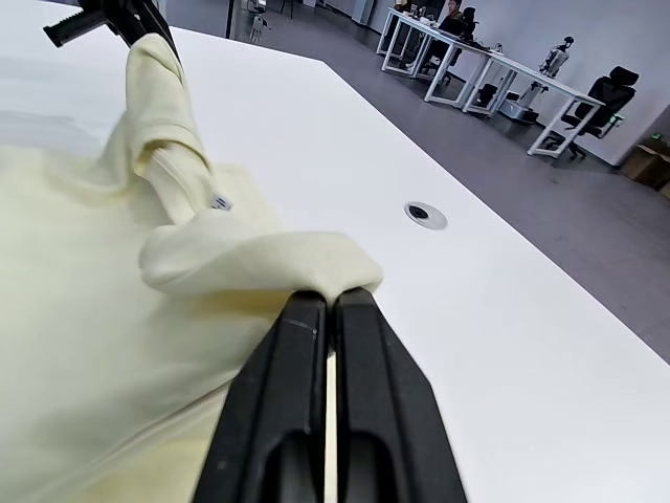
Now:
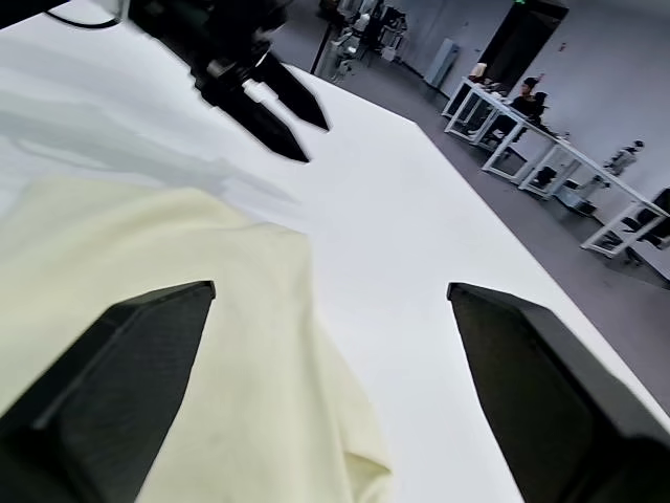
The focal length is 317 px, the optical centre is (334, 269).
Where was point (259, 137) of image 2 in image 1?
hidden
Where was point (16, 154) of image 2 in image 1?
out of view
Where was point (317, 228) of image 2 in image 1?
[222, 162]
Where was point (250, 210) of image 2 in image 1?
hidden
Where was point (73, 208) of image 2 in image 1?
out of view
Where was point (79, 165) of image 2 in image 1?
out of view
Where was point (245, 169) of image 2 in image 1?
hidden
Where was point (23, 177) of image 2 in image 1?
out of view
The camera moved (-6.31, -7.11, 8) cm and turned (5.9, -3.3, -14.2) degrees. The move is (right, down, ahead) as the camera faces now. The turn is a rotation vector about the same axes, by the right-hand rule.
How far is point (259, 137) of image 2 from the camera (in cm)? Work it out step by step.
In image 1: hidden, so can't triangulate
Estimated depth ≈ 24.8 cm
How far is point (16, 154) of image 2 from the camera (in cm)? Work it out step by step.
In image 1: out of view, so can't triangulate
Estimated depth ≈ 21.0 cm
